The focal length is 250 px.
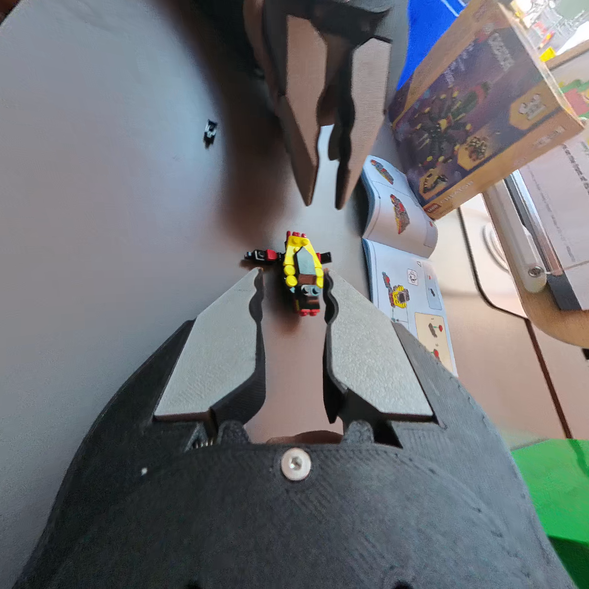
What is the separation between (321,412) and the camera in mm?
168

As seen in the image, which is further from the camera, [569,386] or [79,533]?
[569,386]

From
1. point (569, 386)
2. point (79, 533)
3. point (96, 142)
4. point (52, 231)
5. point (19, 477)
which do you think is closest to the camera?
point (79, 533)

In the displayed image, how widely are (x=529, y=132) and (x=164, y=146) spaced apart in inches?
12.15

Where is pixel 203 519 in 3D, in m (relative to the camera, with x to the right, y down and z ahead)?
(-0.016, 0.039, 0.043)

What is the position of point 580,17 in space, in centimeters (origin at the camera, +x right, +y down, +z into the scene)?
(347.1, -336.0, 299.9)

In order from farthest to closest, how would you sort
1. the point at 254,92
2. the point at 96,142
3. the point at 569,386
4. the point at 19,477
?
the point at 569,386
the point at 254,92
the point at 96,142
the point at 19,477

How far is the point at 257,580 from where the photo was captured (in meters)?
0.037

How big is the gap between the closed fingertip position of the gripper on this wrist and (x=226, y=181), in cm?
10.2

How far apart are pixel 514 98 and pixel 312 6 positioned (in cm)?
21.5

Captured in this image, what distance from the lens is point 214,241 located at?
174 millimetres

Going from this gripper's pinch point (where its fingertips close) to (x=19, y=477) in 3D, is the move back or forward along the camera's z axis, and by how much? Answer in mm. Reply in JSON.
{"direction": "back", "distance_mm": 53}

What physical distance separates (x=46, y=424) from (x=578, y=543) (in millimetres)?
214

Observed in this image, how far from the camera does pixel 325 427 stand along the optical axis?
0.166 m

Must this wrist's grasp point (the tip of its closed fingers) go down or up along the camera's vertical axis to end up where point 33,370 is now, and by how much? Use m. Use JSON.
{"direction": "down", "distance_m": 0.048}

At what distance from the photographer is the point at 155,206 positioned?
0.162 m

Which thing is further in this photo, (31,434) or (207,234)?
(207,234)

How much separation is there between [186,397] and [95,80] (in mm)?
231

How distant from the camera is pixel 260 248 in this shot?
0.623ft

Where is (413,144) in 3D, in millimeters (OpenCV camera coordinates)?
(157, -199, 327)

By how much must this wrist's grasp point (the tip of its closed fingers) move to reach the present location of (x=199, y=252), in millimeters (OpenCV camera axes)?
(-64, -15, 13)

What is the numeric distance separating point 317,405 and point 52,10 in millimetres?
330

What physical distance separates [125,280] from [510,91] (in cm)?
36.5

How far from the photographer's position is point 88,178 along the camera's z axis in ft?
0.488

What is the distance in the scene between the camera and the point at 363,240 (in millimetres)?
248

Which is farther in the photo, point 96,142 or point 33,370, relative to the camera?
point 96,142

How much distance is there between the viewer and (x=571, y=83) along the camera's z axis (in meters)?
0.279
